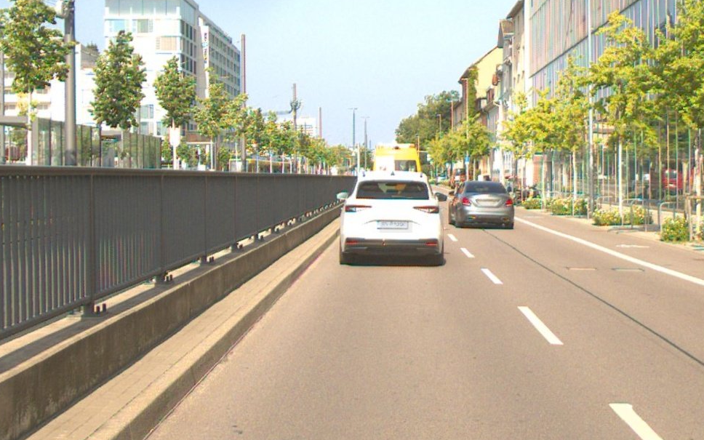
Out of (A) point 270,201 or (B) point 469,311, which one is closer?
(B) point 469,311

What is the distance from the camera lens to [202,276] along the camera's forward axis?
11906 mm

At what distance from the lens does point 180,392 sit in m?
8.02

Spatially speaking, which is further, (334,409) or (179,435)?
(334,409)

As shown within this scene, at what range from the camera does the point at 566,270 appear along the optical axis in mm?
19865

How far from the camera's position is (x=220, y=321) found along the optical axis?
37.0ft

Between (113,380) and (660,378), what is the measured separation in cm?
419

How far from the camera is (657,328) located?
12.2 m

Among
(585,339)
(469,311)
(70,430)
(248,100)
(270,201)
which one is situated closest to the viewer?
(70,430)

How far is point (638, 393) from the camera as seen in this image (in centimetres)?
842

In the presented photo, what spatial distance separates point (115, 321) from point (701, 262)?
54.5 feet

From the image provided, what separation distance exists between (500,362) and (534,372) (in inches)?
12.9

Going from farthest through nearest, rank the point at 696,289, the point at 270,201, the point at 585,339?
the point at 270,201, the point at 696,289, the point at 585,339

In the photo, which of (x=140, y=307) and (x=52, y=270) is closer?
(x=52, y=270)

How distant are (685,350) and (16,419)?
6752mm

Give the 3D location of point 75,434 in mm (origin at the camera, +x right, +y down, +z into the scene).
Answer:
(-1438, 1063, 6274)

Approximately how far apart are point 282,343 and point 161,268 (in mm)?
1275

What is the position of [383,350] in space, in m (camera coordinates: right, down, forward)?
(0.29, 1.11, 10.51)

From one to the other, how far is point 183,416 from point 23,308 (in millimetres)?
1404

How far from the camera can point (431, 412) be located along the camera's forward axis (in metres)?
7.74

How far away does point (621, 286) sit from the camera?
16794 millimetres

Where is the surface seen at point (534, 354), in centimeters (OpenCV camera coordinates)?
(160, 113, 1030)

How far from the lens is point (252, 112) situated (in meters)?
69.9
